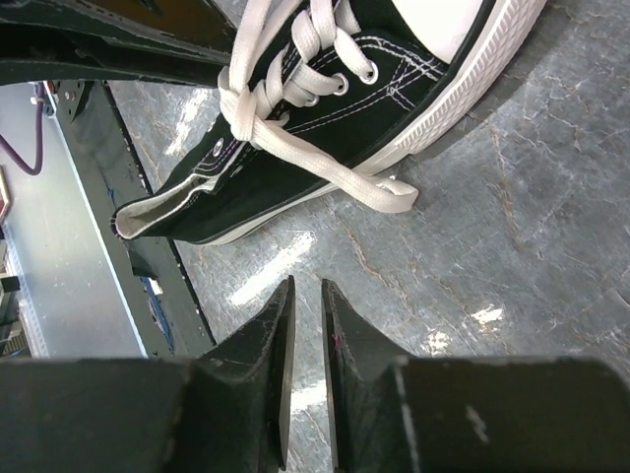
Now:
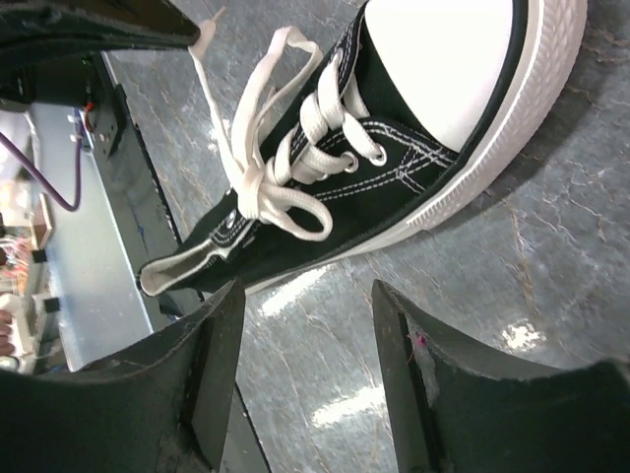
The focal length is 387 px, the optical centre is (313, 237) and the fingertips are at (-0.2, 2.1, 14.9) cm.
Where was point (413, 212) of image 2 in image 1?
[402, 132]
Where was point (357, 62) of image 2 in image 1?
out of view
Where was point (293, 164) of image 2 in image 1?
[285, 83]
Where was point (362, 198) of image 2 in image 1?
[352, 121]
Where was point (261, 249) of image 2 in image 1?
[244, 188]
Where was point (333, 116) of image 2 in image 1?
[325, 32]
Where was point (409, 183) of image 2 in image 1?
[400, 100]
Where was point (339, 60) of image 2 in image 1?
out of view
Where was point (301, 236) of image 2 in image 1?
[290, 162]
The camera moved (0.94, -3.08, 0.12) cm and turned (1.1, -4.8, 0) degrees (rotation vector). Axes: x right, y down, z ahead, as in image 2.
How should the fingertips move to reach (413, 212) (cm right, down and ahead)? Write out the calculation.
In image 1: (402, 132)
Lens distortion: small
Without the rotation = (402, 132) rotated by (-1.1, 4.8, 0) degrees = (436, 138)
Parallax in y = 138 − 212 = -74 px
Pixels from centre = 138 − 237 = -99 px
Depth = (focal length × move down − pixels from centre × move ahead) ÷ parallax = (387 × (-3.08) − (-99) × 0.12) ÷ (-74) = (-1191.96 − (-11.88)) ÷ (-74) = -1180.08 ÷ (-74) = 15.9 cm
Right of the camera = (x − centre x) × depth ÷ focal length = (413 − 313) × 15.9 ÷ 387 = 4.1 cm
Down from the camera = (y − centre y) × depth ÷ focal length = (212 − 237) × 15.9 ÷ 387 = -1.0 cm
Offset = (right, down, depth) − fingertips = (4.1, -1.0, 15.9) − (-0.2, 2.1, 14.9) = (4.3, -3.1, 1.0) cm
Between the fingers? no
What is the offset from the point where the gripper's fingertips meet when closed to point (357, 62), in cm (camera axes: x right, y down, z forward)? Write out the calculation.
In image 1: out of view, so can't triangulate
Depth ≈ 14.4 cm
Right of the camera = (x − centre x) × depth ÷ focal length = (357 − 313) × 14.4 ÷ 387 = 1.6 cm
Down from the camera = (y − centre y) × depth ÷ focal length = (62 − 237) × 14.4 ÷ 387 = -6.5 cm
Offset = (right, down, depth) − fingertips = (1.6, -6.5, 14.4) − (-0.2, 2.1, 14.9) = (1.8, -8.6, -0.5) cm
Between the fingers? no
